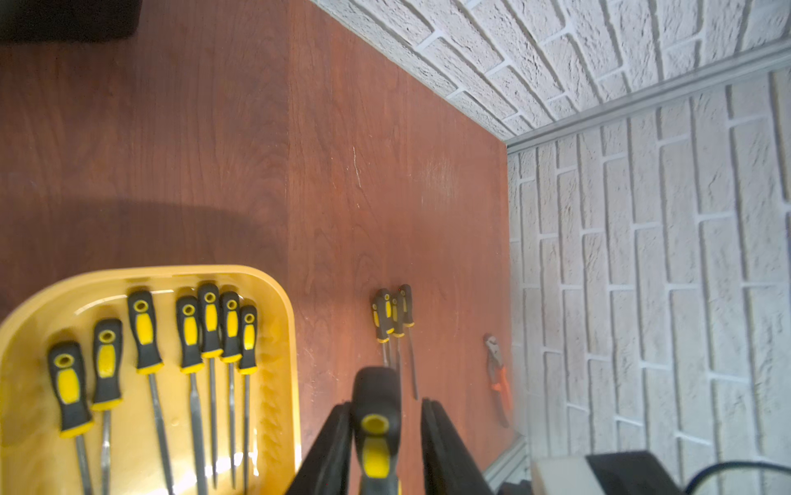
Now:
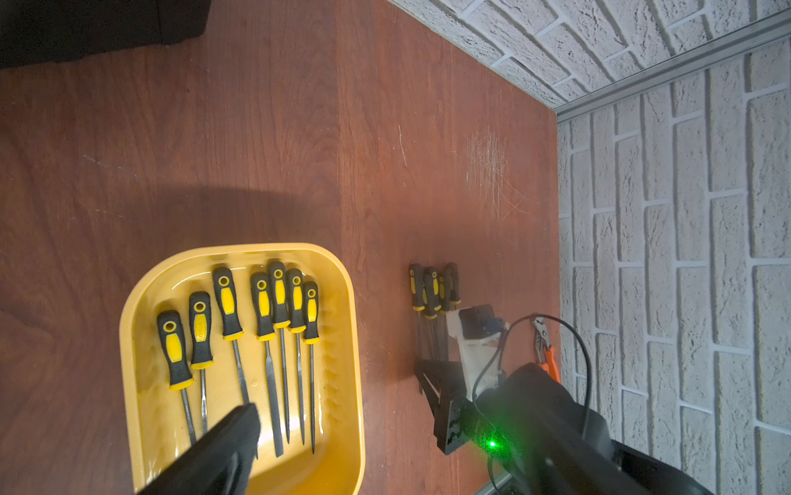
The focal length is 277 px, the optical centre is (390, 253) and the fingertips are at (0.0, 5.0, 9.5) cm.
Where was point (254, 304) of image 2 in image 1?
[179, 332]
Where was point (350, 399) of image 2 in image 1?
[287, 437]
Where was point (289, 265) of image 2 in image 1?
[224, 287]
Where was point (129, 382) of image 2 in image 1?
out of view
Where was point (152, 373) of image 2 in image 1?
[35, 419]
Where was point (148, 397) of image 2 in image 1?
[24, 448]
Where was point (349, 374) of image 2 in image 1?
[287, 408]
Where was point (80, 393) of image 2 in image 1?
out of view
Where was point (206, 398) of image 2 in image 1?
[109, 444]
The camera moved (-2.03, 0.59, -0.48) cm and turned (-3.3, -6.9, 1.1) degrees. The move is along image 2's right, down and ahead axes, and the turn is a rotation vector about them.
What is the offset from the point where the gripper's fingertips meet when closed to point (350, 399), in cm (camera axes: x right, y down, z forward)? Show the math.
Same point in image 1: (287, 437)
Lens distortion: small
With the camera's turn undone = (287, 437) rotated by (3.3, 6.9, -1.1) degrees = (329, 411)
Disparity in x = 329 − 350 = -21 px
Pixels from centre = 329 − 390 = -61 px
Depth = (focal length × move right − pixels from centre × move ahead) ÷ disparity = (277 × (-2.03) − (-61) × (-0.48)) ÷ (-21) = (-562.31 − 29.28) ÷ (-21) = -591.59 ÷ (-21) = 28.2 cm
Right of the camera ≈ -4.0 cm
Down from the camera ≈ 13.8 cm
Offset = (right, down, depth) − fingertips = (-4.0, 13.8, 28.2) − (0.0, 5.0, 9.5) = (-4.0, 8.8, 18.7) cm
If I closed now, would that point be between the fingertips? no
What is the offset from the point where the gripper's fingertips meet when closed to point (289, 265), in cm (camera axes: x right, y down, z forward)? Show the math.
Same point in image 1: (224, 287)
Lens distortion: small
With the camera's turn undone = (224, 287) rotated by (3.3, 6.9, -1.1) degrees = (268, 272)
Disparity in x = 268 − 289 = -21 px
Pixels from centre = 268 − 390 = -122 px
Depth = (focal length × move right − pixels from centre × move ahead) ÷ disparity = (277 × (-2.03) − (-122) × (-0.48)) ÷ (-21) = (-562.31 − 58.56) ÷ (-21) = -620.87 ÷ (-21) = 29.6 cm
Right of the camera = (x − centre x) × depth ÷ focal length = (289 − 390) × 29.6 ÷ 277 = -10.8 cm
Down from the camera = (y − centre y) × depth ÷ focal length = (265 − 253) × 29.6 ÷ 277 = 1.3 cm
Offset = (right, down, depth) − fingertips = (-10.8, 1.3, 29.6) − (0.0, 5.0, 9.5) = (-10.8, -3.7, 20.1) cm
If I closed now, would that point be between the fingertips? no
